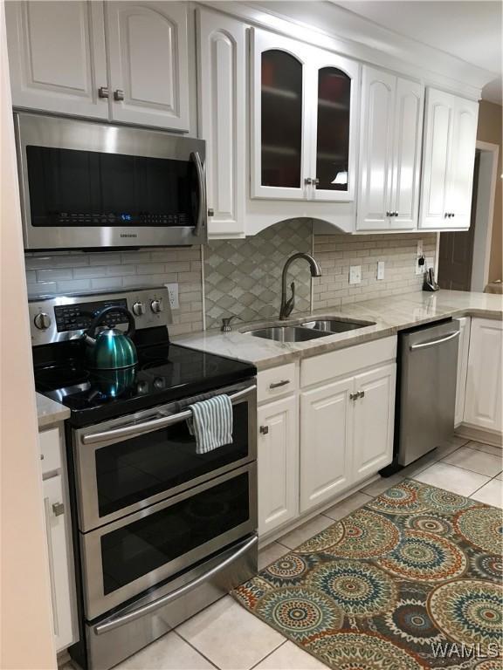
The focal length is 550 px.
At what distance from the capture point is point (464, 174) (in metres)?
3.95

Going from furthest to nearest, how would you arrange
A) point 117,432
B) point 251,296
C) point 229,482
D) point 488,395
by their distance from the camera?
point 488,395 > point 251,296 > point 229,482 > point 117,432

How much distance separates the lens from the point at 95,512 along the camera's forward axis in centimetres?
169

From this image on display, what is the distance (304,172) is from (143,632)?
6.90 ft

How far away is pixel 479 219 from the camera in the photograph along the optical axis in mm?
5566

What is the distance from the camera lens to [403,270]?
162 inches

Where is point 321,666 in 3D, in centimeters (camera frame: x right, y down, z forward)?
(24, 112, 185)

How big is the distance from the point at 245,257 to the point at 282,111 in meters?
0.75

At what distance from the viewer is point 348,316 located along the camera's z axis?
3.20m

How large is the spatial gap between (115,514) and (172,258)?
124cm

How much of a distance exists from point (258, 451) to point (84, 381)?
0.76 meters

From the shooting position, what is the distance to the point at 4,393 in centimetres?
55

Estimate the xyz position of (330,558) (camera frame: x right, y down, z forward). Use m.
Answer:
(0.35, 0.99, 2.42)

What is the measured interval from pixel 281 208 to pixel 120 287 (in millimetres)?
871

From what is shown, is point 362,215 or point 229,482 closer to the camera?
point 229,482

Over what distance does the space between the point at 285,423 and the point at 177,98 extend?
140 cm

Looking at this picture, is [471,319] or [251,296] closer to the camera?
[251,296]

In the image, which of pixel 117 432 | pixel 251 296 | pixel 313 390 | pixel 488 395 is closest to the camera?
pixel 117 432

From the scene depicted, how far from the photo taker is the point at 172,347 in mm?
2438

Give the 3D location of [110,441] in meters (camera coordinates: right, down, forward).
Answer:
(-0.43, 0.33, 1.68)

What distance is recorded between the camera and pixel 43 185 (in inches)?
70.1

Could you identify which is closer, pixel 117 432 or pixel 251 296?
pixel 117 432

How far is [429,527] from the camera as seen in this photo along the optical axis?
2.68 metres
